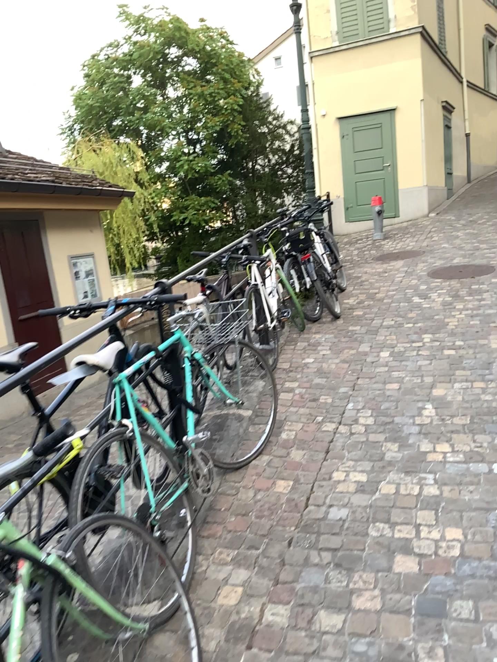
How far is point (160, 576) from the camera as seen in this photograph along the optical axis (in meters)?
2.08

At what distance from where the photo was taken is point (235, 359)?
3.03 metres

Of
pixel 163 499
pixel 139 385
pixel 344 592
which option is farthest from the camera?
pixel 139 385

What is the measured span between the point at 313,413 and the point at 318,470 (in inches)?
26.6

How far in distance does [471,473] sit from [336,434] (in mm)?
775

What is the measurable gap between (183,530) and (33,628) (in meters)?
0.73

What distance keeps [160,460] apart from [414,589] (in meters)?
1.04

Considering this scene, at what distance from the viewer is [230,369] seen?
3113 mm

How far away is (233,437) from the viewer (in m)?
3.17

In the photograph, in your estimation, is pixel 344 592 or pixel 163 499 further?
pixel 163 499

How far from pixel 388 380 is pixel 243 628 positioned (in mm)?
2244

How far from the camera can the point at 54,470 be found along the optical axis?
180 cm

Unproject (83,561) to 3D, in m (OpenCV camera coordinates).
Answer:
(-0.51, 0.72, 1.71)

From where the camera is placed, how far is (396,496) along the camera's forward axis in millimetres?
2479

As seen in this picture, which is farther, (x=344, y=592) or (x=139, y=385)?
(x=139, y=385)

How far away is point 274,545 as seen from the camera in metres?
2.28

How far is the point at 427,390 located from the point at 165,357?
72.2 inches

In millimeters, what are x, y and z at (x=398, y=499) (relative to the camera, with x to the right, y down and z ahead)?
(664, 757, 2457)

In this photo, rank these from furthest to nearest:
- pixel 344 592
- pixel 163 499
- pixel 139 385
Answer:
pixel 139 385 > pixel 163 499 > pixel 344 592

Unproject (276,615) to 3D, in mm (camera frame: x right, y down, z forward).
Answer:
(95, 995, 1917)

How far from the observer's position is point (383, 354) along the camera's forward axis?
427 centimetres

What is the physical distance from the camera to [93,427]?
195cm
